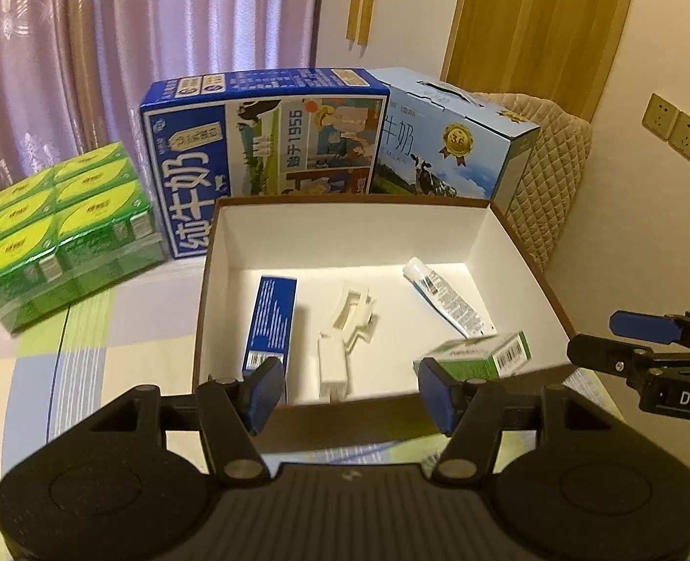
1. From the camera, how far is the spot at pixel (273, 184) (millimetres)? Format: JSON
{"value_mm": 429}
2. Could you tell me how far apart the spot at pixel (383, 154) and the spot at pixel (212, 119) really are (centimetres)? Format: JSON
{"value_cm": 29.6}
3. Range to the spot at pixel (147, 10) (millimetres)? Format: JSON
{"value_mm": 840}
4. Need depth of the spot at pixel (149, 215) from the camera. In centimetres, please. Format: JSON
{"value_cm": 39.9}
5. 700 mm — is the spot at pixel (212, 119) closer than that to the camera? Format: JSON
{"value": true}
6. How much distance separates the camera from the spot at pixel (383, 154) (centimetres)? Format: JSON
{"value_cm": 55.7}
